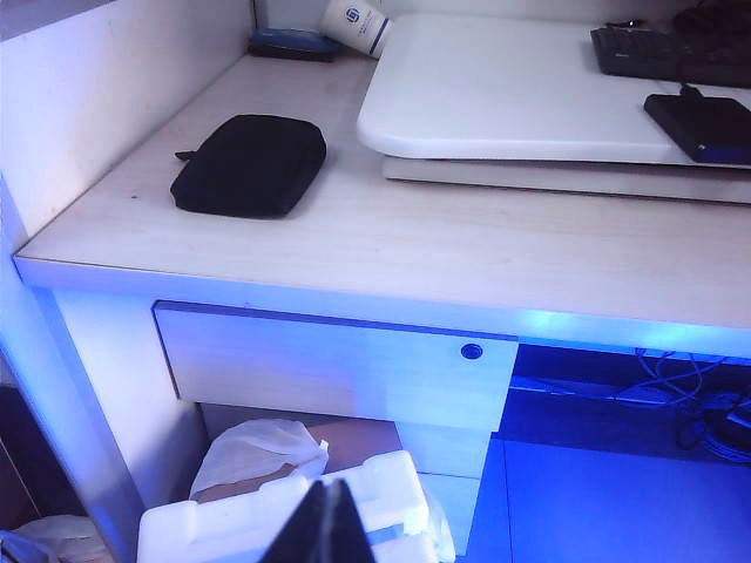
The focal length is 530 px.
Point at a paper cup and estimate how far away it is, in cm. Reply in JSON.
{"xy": [354, 24], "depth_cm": 75.4}
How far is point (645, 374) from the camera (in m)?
1.198
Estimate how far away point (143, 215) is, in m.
0.430
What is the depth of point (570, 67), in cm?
59.1
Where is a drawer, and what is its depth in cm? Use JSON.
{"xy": [330, 373], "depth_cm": 60.4}
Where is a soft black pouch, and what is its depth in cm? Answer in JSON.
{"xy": [249, 164], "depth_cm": 45.2}
